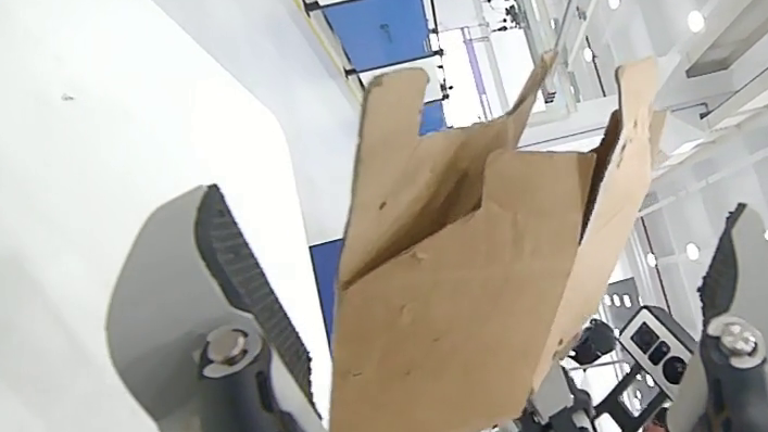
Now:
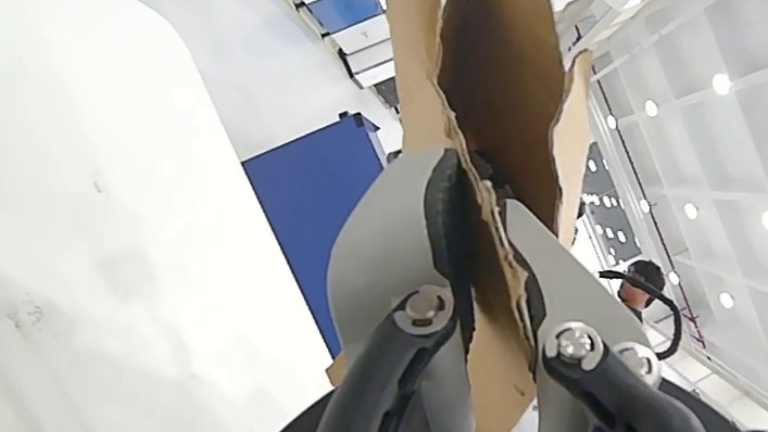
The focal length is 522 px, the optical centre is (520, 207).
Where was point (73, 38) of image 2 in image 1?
[199, 121]
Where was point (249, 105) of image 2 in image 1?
[313, 195]
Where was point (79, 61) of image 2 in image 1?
[200, 141]
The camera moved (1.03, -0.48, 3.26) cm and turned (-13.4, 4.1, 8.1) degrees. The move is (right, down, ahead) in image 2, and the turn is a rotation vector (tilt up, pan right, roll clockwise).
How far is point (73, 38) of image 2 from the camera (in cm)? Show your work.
In image 1: (199, 121)
Lens distortion: too large to triangulate
Estimated depth ≈ 41.5 cm
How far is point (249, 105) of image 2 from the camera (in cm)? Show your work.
In image 1: (313, 195)
Lens distortion: small
With the camera's turn undone = (313, 195) rotated by (13.4, -4.1, -8.1) degrees = (253, 102)
Parallax in x = 253 - 249 = 4 px, too small to triangulate
Estimated depth ≈ 296.7 cm
